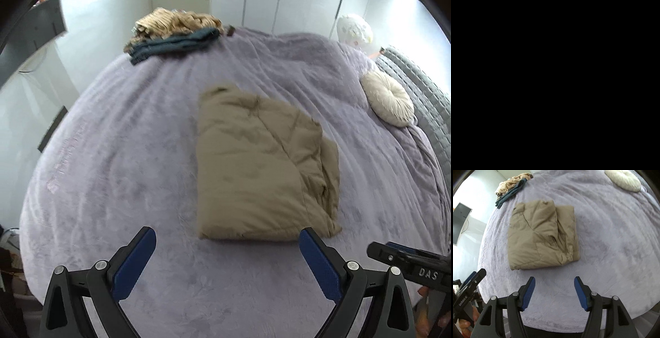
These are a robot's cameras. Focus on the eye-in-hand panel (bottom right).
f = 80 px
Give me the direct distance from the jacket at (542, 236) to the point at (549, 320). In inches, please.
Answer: About 13.2 inches.
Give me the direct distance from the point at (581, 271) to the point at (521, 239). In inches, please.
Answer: About 9.8 inches.
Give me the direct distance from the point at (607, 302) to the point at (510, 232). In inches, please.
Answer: About 15.4 inches.
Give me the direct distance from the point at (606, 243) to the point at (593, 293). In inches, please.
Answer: About 11.4 inches.
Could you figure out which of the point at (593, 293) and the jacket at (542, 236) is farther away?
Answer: the jacket at (542, 236)
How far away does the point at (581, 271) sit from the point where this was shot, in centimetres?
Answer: Looks like 29.1 centimetres.
